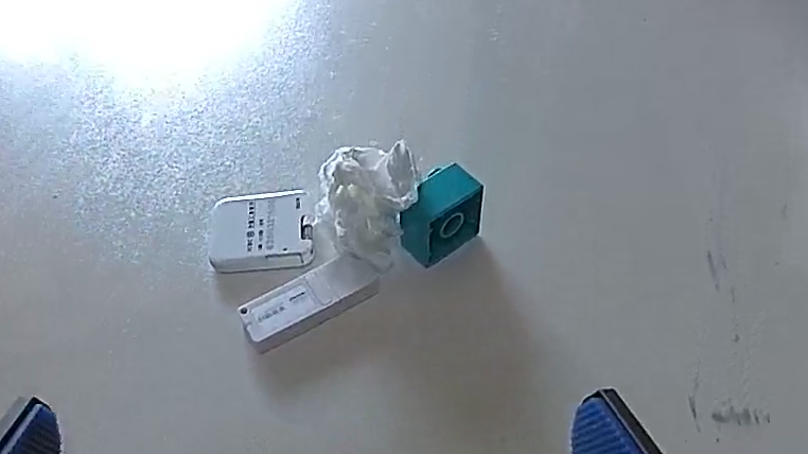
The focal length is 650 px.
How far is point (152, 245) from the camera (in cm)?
30.8
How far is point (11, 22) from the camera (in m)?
0.48
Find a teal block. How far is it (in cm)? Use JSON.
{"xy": [444, 219], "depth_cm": 26.3}
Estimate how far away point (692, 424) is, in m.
0.21
